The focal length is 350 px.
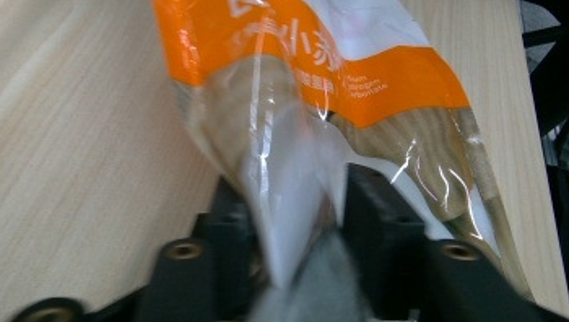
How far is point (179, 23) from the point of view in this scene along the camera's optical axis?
3.68 inches

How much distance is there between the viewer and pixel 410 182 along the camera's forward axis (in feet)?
0.365

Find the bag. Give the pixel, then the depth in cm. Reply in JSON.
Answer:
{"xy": [306, 82], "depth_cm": 10.6}

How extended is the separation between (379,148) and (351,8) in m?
0.087

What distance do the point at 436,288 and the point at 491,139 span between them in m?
0.142

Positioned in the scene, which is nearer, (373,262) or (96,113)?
(373,262)

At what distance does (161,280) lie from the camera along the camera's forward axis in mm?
58

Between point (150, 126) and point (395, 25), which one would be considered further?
point (395, 25)

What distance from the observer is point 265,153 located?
0.087 m

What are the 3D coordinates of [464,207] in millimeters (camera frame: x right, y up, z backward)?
(56, -15, -112)

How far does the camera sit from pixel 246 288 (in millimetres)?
76

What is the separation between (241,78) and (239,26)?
1.5 cm

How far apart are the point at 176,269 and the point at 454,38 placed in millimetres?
210

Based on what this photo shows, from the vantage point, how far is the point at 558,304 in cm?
14.5

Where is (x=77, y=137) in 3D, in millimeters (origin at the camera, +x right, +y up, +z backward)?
(-70, 8, -115)

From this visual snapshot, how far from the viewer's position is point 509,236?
0.151m

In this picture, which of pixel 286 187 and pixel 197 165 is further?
pixel 197 165

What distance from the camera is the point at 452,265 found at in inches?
2.56
